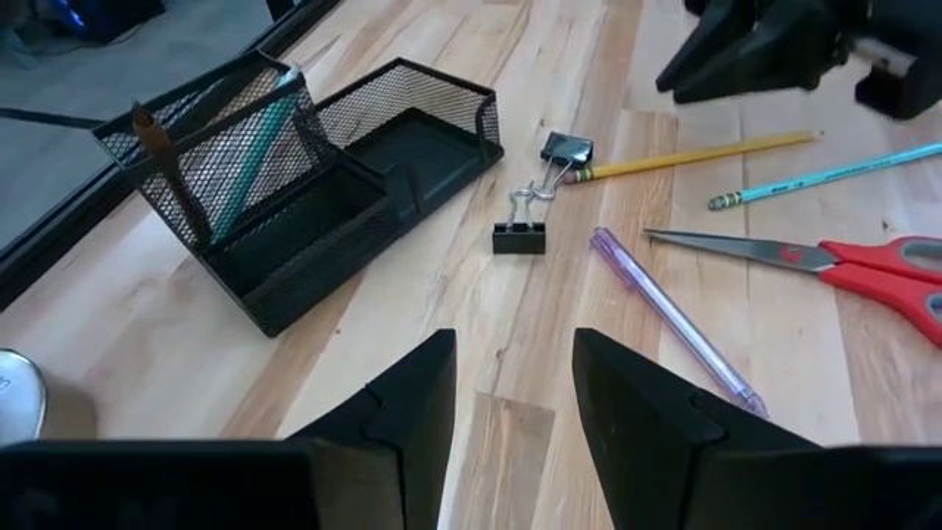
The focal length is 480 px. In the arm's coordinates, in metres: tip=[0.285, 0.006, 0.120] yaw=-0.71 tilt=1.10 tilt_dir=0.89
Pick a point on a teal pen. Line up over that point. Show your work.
Teal pen: at (253, 159)
Spot straight below the gripper: (517, 519)
Offset right in the picture ≈ -0.137 m
Offset up in the picture ≈ 0.166 m
Picture right, in the arm's axes = (cos(yaw), sin(yaw)) = (cos(-0.71), sin(-0.71)) = (0.758, -0.652)
Picture up, in the arm's axes = (-sin(yaw), cos(yaw)) = (0.652, 0.758)
Move = offset right · picture right + offset up · picture up = -0.137 · (0.758, -0.652) + 0.166 · (0.652, 0.758) = (0.004, 0.215) m
Goal = tip + move = (0.285, 0.006) + (0.004, 0.215) = (0.289, 0.221) m
Length of the move = √(0.004² + 0.215²) = 0.215 m
Lined up to begin with (within 0.02 m)? 0.215 ≥ 0.02, so no
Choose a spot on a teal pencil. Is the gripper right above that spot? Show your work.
Teal pencil: at (824, 174)
Spot straight below the gripper: (517, 519)
Offset right in the picture ≈ 0.213 m
Offset up in the picture ≈ 0.195 m
Picture right, in the arm's axes = (cos(yaw), sin(yaw)) = (cos(-0.71), sin(-0.71)) = (0.758, -0.652)
Picture up, in the arm's axes = (-sin(yaw), cos(yaw)) = (0.652, 0.758)
Move = offset right · picture right + offset up · picture up = 0.213 · (0.758, -0.652) + 0.195 · (0.652, 0.758) = (0.289, 0.009) m
Goal = tip + move = (0.285, 0.006) + (0.289, 0.009) = (0.574, 0.015) m
Length of the move = √(0.289² + 0.009²) = 0.289 m
Lined up (within 0.02 m)? 0.289 ≥ 0.02, so no
